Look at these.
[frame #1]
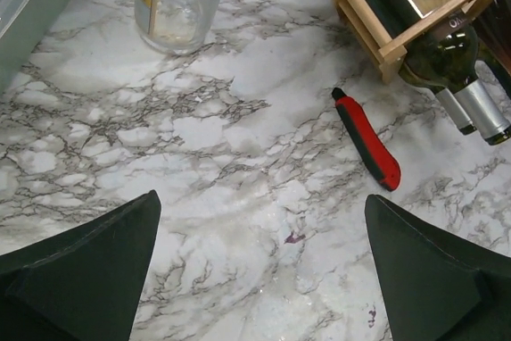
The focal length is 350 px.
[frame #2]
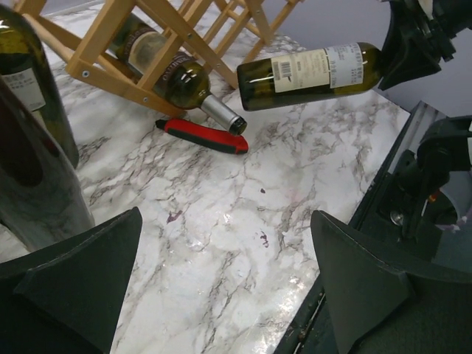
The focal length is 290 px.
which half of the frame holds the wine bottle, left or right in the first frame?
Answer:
right
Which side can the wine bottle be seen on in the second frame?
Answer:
right
